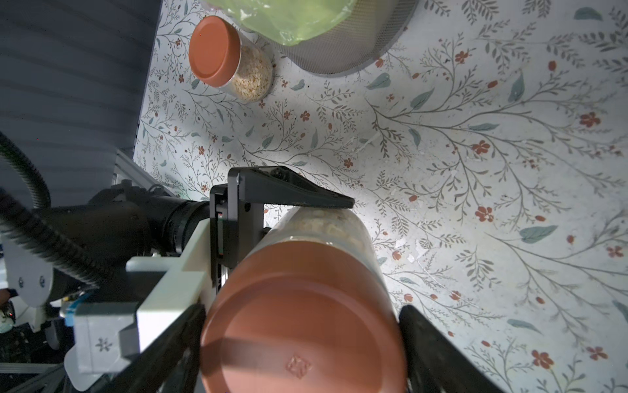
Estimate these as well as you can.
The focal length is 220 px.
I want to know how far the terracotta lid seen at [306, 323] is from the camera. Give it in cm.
7.9 centimeters
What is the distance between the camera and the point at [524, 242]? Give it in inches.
10.0 inches
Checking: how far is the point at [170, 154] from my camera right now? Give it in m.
0.535 meters
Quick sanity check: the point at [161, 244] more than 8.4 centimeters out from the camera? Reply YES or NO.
YES
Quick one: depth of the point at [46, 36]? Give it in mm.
437 millimeters
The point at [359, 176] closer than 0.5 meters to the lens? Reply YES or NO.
YES
